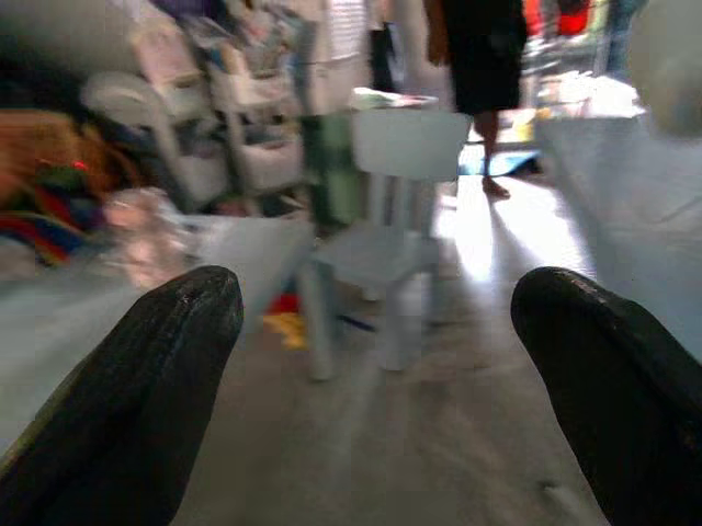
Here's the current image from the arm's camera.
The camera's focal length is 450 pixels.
Input: Now determine: point (x=241, y=47) or point (x=568, y=155), which is farther from the camera?
Output: Point (x=241, y=47).
Input: Does the camera see point (x=317, y=356) at a greater distance than point (x=238, y=306)?
Output: Yes.
Input: Of the two, point (x=618, y=237) and point (x=111, y=350), which is closest to the camera?
Output: Point (x=111, y=350).
Input: I need to know: is point (x=686, y=420) over 1 in from the camera?
Output: Yes.
